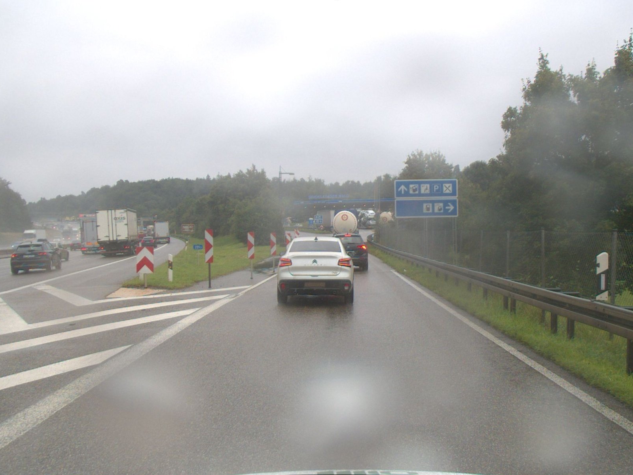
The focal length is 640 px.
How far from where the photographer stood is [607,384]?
23.5ft

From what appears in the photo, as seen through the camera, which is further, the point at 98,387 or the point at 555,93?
the point at 555,93

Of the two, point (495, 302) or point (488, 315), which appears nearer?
point (488, 315)

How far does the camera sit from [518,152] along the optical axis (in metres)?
20.0

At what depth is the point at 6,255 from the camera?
1178 inches

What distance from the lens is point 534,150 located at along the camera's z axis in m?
21.1

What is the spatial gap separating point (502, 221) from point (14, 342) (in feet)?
49.4

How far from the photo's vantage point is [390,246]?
45.6m

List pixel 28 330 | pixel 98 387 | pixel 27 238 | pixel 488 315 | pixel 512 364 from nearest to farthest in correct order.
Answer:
pixel 98 387 < pixel 512 364 < pixel 28 330 < pixel 488 315 < pixel 27 238

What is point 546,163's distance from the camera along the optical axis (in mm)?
22492

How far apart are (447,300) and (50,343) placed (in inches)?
379

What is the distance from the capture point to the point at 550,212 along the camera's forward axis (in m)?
19.2

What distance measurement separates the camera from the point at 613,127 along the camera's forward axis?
17748mm

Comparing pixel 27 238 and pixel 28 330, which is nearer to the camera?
pixel 28 330

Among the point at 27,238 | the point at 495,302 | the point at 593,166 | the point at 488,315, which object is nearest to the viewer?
the point at 488,315

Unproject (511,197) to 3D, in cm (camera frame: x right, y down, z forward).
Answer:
(668, -129, 2170)

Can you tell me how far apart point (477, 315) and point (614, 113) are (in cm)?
883

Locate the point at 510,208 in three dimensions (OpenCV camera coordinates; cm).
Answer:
(611, -88, 1988)

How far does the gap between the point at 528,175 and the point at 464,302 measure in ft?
32.4

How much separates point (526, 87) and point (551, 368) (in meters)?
14.9

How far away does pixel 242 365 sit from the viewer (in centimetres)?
765

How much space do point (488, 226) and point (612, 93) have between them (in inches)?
204

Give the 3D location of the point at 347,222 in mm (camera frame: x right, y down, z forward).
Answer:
(2692, -1245, 54294)
